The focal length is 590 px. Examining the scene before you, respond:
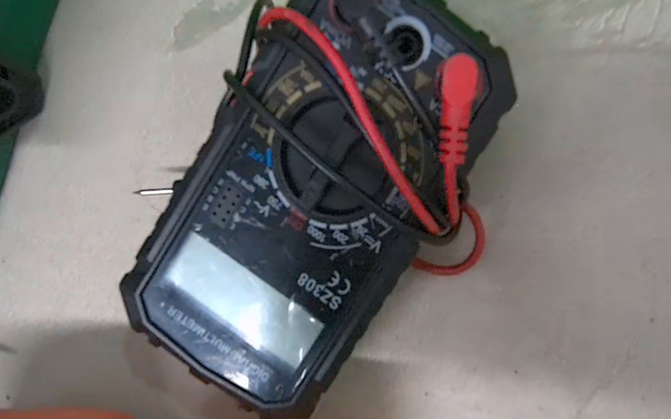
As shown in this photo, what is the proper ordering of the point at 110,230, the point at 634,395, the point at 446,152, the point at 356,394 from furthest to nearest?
the point at 110,230, the point at 356,394, the point at 634,395, the point at 446,152

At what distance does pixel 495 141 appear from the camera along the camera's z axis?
0.637ft

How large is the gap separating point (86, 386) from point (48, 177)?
0.078 meters

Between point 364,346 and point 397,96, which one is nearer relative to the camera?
point 397,96

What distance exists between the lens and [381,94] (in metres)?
0.160

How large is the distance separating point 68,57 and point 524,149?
182 millimetres

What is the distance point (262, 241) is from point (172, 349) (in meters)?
0.039

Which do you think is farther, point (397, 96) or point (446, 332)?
point (446, 332)

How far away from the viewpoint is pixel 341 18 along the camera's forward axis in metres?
0.159

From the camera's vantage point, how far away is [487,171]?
0.635 feet

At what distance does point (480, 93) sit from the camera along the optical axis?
157 millimetres

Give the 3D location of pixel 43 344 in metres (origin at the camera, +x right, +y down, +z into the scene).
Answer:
(-0.110, 0.048, 0.230)

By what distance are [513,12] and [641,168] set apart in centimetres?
6.5

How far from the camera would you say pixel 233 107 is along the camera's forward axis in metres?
0.166

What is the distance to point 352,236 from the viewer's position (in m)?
0.164

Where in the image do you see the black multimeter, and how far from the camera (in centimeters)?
(315,180), 16.1 centimeters

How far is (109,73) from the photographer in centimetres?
23.9

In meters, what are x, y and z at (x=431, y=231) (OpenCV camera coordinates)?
(0.027, 0.006, 0.161)
